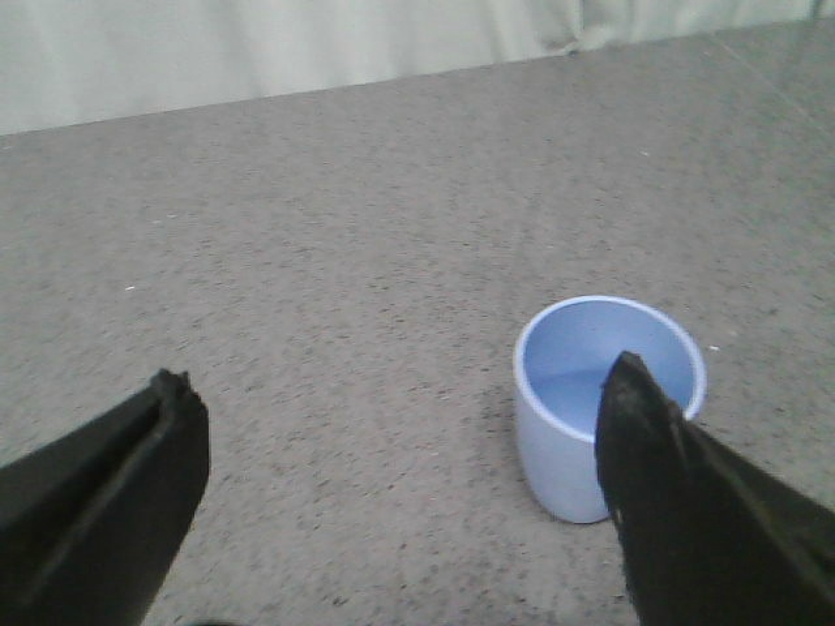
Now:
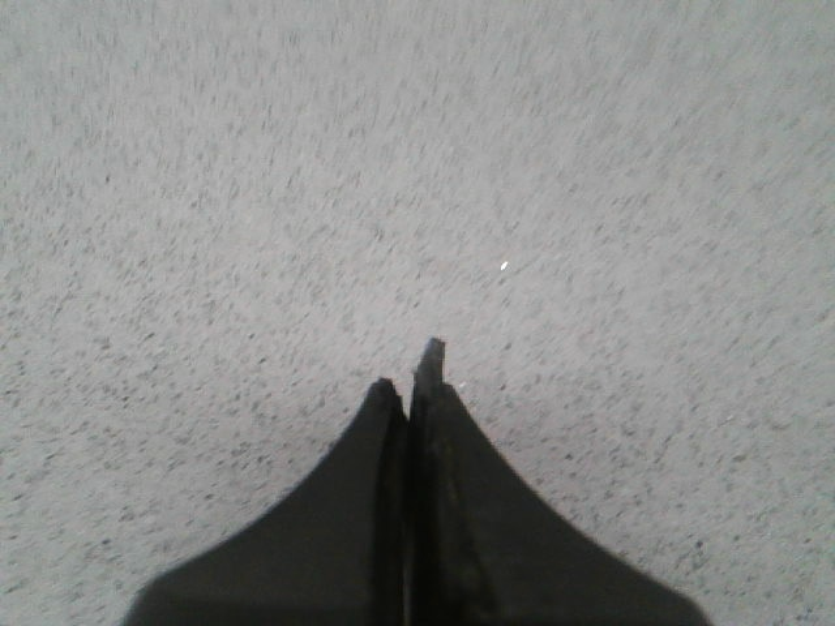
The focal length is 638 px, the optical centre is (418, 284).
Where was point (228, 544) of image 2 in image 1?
on the gripper
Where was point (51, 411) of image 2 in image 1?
out of view
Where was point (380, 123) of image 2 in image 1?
[277, 369]
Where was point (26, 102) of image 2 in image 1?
out of view
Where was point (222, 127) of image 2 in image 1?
hidden
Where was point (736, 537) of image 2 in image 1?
out of view
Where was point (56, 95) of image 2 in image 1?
out of view
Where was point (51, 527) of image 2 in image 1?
out of view
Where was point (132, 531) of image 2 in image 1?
out of view
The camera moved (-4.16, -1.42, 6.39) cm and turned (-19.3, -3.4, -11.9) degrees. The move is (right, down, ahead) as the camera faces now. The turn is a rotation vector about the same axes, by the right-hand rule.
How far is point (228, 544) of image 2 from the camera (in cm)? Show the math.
Match in image 1: it moves with the camera, so can't triangulate
Estimated depth ~ 6.7 cm
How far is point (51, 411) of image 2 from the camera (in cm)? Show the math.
Match in image 1: out of view, so can't triangulate
Estimated depth ~ 28.7 cm
